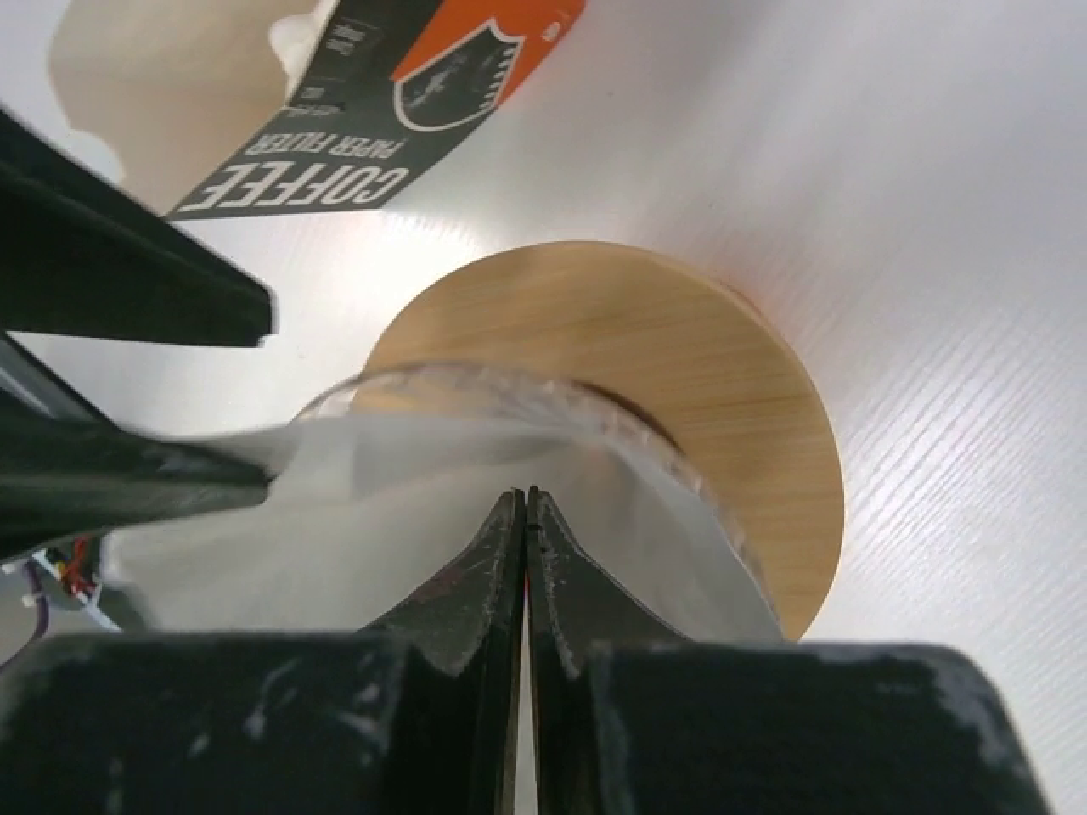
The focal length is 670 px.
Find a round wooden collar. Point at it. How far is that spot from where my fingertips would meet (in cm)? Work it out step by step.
Where the fingertips would meet: at (526, 503), depth ~ 14.9 cm
Round wooden collar: at (613, 318), depth ~ 13.8 cm
Forward = object depth - fingertip depth = 13.8 - 14.9 = -1.1 cm
Right of the fingertips ~ 1.8 cm
Down from the fingertips ~ -4.0 cm
Distance = sqrt(forward**2 + right**2 + down**2) = sqrt((-1.1)**2 + 1.8**2 + (-4.0)**2) = 4.5 cm
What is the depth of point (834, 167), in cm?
24.3
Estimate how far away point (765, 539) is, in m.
0.14
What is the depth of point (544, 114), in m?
0.28
